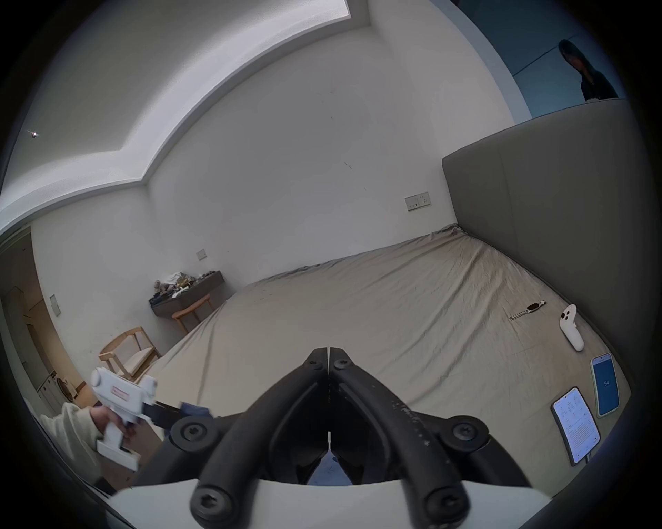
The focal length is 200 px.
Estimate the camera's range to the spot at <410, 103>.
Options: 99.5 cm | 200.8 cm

99.5 cm

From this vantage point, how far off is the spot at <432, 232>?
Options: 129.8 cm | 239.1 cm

129.8 cm

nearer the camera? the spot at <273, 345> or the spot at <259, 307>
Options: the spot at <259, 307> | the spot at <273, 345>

the spot at <273, 345>

